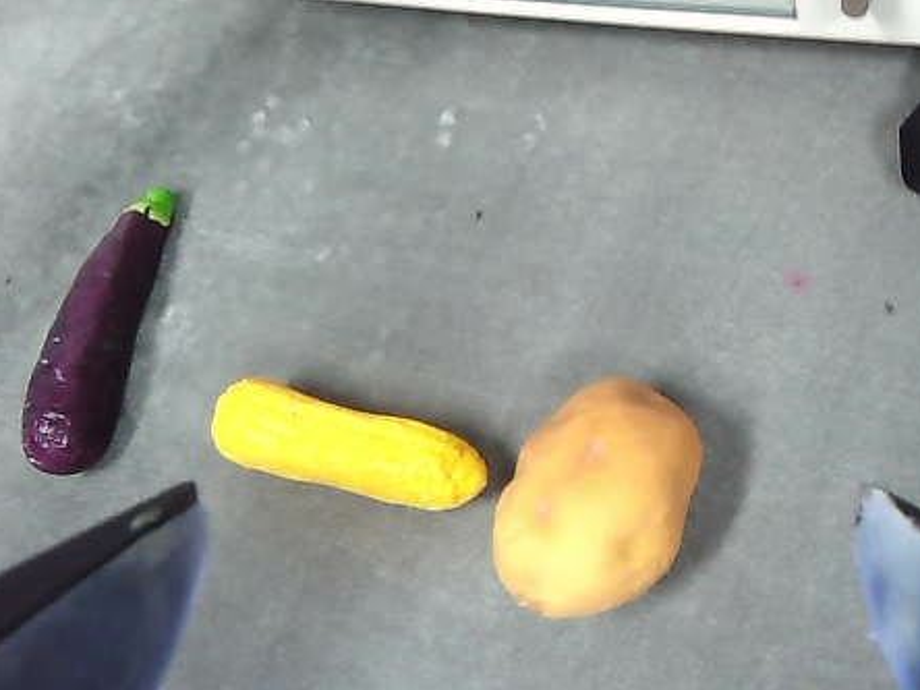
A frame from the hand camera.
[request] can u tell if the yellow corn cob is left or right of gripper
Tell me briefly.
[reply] Left!
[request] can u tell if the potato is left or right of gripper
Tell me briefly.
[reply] Right!
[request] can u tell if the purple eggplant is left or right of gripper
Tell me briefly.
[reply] Left!
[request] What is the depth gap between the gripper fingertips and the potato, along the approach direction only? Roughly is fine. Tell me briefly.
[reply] About 6 inches.
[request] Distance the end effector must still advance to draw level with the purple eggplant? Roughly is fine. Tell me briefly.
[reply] Close to 12 inches.
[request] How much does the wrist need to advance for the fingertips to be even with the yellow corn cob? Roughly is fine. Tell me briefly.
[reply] Around 9 inches to go.
